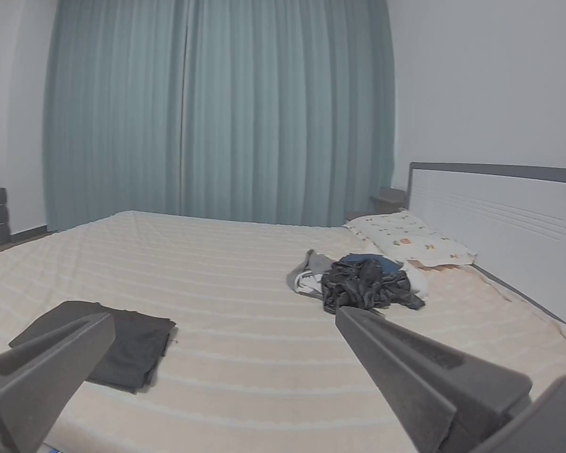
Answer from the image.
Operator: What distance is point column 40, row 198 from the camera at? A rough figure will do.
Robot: Approximately 1.7 m.
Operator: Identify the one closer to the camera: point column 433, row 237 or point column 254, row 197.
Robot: Point column 433, row 237.
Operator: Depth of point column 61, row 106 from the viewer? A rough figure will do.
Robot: Approximately 1.5 m.
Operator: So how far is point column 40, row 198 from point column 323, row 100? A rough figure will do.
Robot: Approximately 2.8 m.
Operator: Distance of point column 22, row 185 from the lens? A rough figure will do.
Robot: Approximately 1.4 m.
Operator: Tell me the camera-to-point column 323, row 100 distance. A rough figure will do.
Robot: Approximately 1.7 m.
